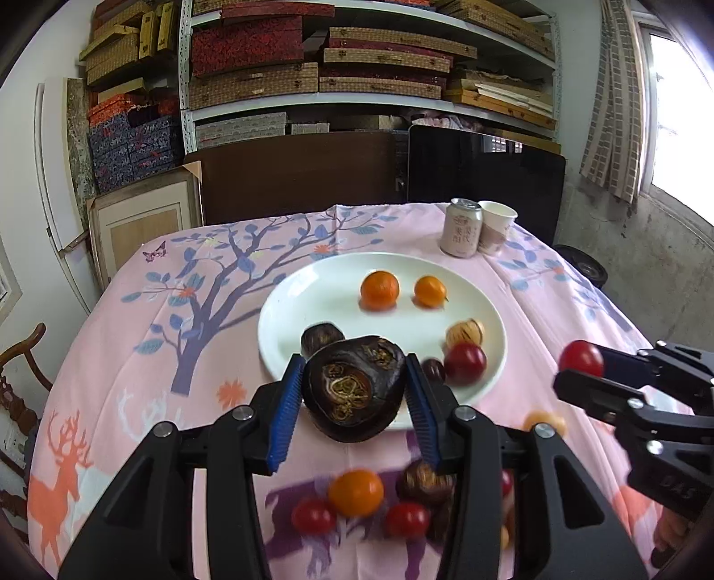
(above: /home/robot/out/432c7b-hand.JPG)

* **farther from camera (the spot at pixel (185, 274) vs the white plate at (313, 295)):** the spot at pixel (185, 274)
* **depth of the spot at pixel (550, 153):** 102.7cm
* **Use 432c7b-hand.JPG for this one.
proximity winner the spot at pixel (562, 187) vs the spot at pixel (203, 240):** the spot at pixel (203, 240)
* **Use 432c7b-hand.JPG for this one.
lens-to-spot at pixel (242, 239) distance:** 47.7cm
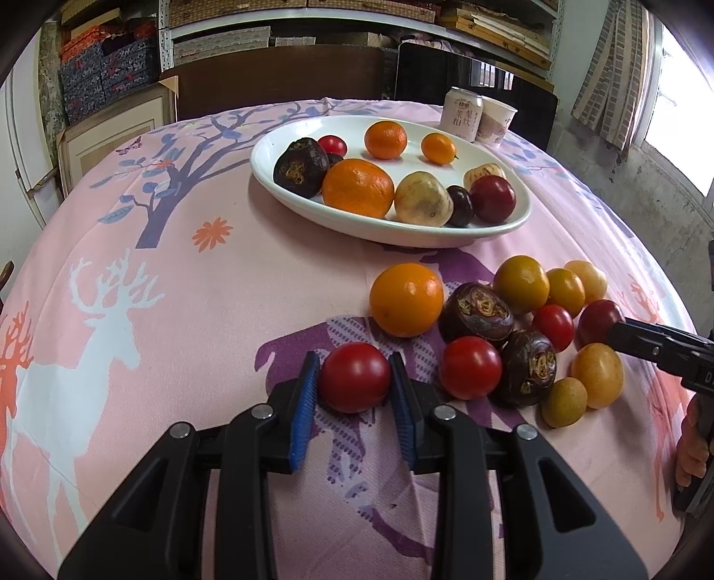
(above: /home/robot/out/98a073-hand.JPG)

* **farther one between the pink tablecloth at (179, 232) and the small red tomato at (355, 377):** the pink tablecloth
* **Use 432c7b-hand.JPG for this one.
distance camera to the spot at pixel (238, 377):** 24.7cm
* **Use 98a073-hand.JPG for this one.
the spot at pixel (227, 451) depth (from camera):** 6.0cm
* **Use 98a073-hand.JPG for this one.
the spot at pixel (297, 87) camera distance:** 82.6cm
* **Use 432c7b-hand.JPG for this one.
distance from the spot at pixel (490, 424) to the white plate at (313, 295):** 28.1cm
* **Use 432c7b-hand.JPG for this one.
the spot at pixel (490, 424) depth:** 6.9cm
